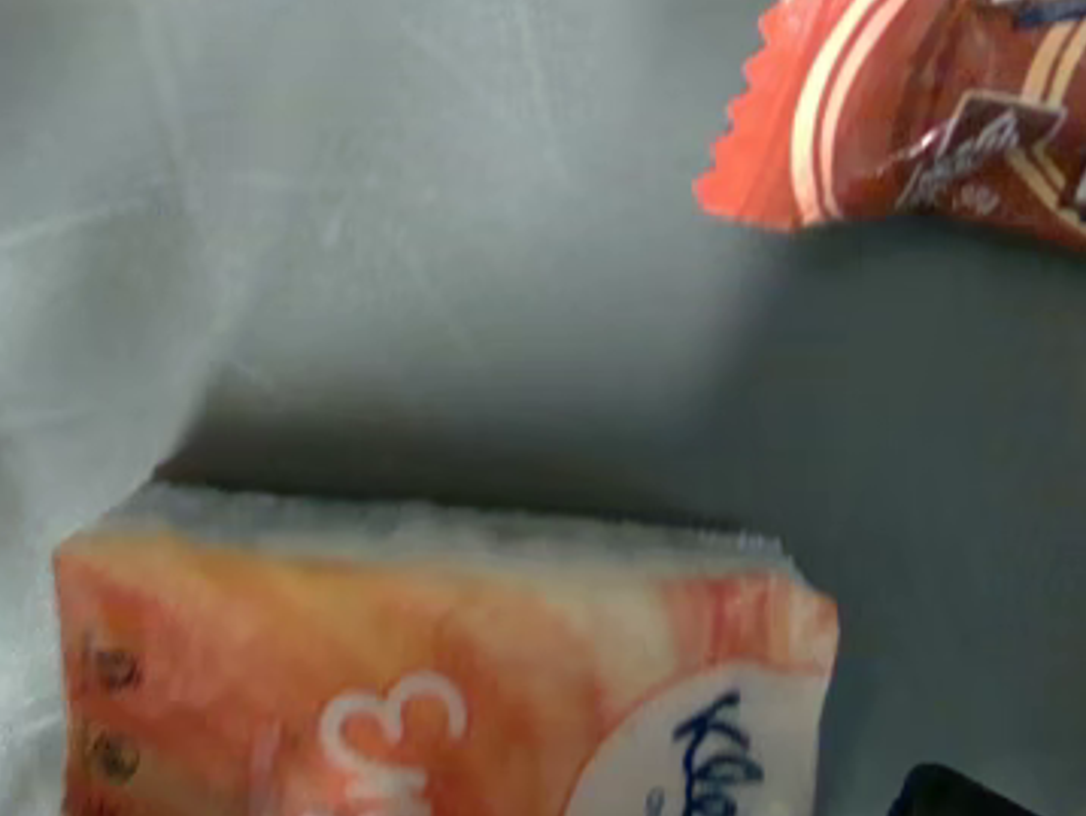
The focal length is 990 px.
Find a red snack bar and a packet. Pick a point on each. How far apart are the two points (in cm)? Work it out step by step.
Red snack bar: at (1084, 86), depth ≈ 7.8 cm
Packet: at (444, 723), depth ≈ 8.7 cm
Difference in the image plane ≈ 7.4 cm
Depth difference = 8.7 - 7.8 = 0.9 cm
Straight-line distance = √(difference in the image plane² + depth difference²) = √(7.4² + 0.9²) = 7.5 cm
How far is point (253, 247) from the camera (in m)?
0.108
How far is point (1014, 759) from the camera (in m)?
0.117
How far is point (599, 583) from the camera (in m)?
0.088
